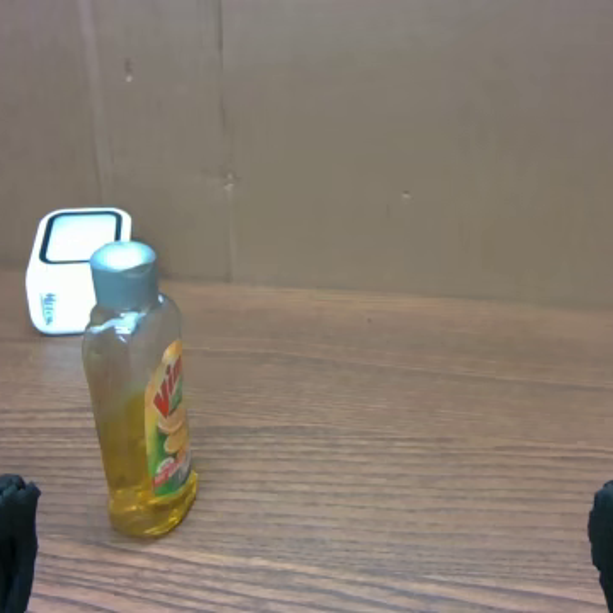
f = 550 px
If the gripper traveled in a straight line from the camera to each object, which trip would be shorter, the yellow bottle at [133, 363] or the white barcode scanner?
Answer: The yellow bottle.
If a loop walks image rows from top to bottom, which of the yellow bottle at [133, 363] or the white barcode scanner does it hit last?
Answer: The yellow bottle.
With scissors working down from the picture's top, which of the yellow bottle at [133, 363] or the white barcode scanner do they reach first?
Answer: The white barcode scanner.
